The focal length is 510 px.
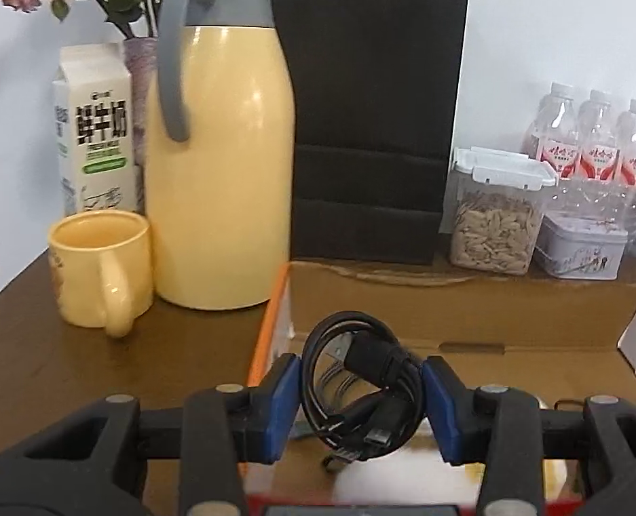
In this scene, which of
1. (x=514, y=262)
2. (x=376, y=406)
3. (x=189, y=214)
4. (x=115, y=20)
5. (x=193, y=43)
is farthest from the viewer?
(x=514, y=262)

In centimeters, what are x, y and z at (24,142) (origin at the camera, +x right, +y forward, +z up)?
(-45.5, 67.3, 17.1)

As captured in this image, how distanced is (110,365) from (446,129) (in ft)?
1.337

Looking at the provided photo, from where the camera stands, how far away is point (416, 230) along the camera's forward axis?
57.6 centimetres

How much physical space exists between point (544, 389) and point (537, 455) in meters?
0.343

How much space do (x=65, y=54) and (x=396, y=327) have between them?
0.434 m

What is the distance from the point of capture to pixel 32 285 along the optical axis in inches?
18.82

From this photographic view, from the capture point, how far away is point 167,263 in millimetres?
453

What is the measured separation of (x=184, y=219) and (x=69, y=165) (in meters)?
0.177

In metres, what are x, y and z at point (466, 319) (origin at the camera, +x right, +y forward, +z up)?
(0.125, 0.415, -0.052)

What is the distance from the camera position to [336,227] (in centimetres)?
58.3

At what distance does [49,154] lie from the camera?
0.679 metres

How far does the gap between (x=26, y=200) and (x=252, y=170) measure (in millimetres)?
498

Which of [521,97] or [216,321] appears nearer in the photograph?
[216,321]

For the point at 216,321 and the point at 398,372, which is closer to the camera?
the point at 398,372

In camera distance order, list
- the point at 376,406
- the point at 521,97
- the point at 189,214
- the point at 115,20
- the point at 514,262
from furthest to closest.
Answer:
1. the point at 521,97
2. the point at 514,262
3. the point at 115,20
4. the point at 189,214
5. the point at 376,406

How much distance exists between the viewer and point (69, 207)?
0.528 m

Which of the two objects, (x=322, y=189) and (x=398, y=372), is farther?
(x=322, y=189)

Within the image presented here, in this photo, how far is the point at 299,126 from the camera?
0.548 m

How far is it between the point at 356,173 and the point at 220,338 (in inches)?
9.65

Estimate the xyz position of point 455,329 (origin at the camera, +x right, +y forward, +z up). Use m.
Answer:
(0.116, 0.420, -0.062)

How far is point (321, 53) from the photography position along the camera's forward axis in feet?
1.696

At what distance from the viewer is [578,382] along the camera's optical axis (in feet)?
1.243
